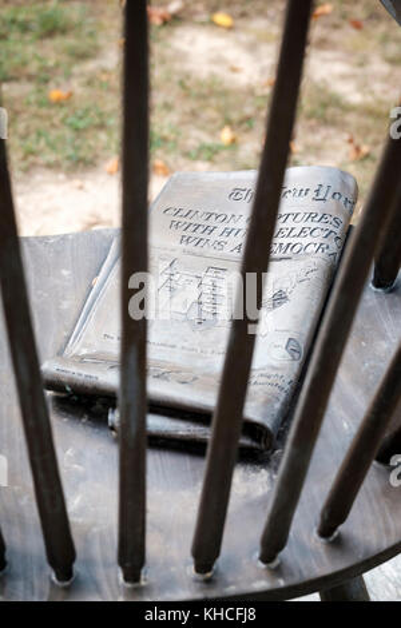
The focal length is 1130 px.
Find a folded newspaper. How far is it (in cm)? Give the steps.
Pixel: (209, 299)
Endpoints: (99, 396), (348, 174)
Apparent size = √((348 - 99)² + (396 - 174)²) = 334 px
Real size ≈ 30.1 cm
Depth = focal length · real size / apparent size = 1130 · 30.1 / 334 = 101.8 cm
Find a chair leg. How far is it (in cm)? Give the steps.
Pixel: (348, 591)
Endpoints: (320, 595), (365, 588)
Apparent size = √((365 - 320)² + (595 - 588)²) = 46 px
Real size ≈ 4.2 cm
Depth = focal length · real size / apparent size = 1130 · 4.2 / 46 = 103.2 cm
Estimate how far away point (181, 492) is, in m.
0.895
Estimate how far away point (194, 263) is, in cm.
105.7
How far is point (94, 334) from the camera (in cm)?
98.5
